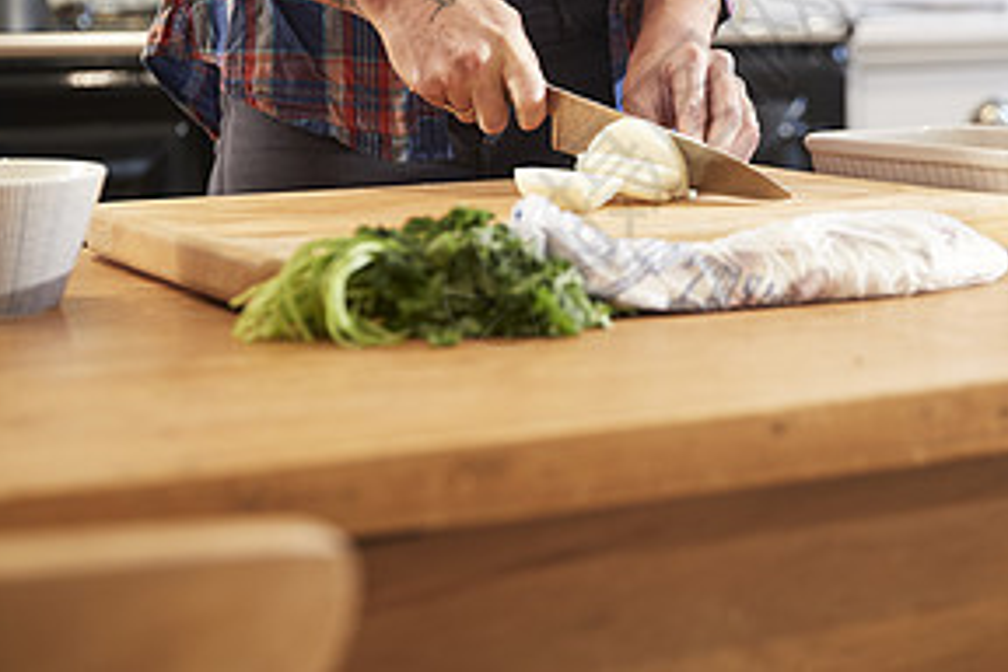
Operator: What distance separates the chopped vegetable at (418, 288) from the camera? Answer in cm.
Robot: Roughly 158.1 cm.
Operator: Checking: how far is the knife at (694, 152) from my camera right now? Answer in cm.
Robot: Estimated at 194.8 cm.
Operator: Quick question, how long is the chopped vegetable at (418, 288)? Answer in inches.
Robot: Around 8.4 in long.
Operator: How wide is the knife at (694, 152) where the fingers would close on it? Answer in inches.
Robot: Somewhere near 1.6 in.
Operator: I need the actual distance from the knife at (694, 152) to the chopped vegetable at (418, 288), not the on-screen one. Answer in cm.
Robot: My estimate is 40.9 cm.
